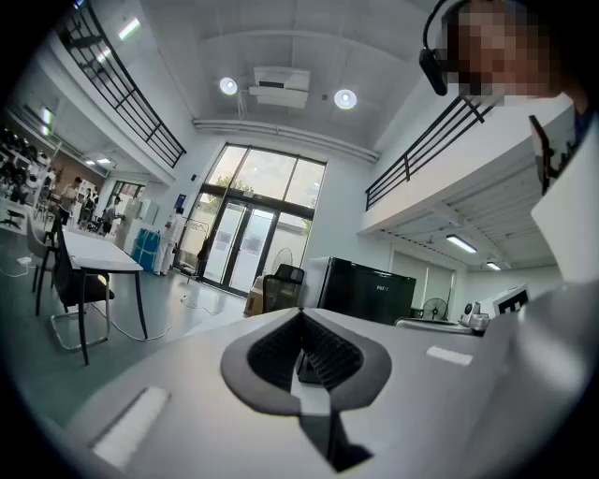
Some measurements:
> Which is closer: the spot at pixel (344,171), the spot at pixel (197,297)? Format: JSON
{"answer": "spot at pixel (197,297)"}
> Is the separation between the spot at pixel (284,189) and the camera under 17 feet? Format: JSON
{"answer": true}
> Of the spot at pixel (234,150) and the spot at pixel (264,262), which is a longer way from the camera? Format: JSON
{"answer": "spot at pixel (234,150)"}
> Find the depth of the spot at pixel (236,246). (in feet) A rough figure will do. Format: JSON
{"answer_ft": 11}
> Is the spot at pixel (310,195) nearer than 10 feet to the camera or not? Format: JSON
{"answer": false}
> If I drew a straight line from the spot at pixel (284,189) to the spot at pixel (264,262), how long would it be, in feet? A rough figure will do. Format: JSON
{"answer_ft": 7}
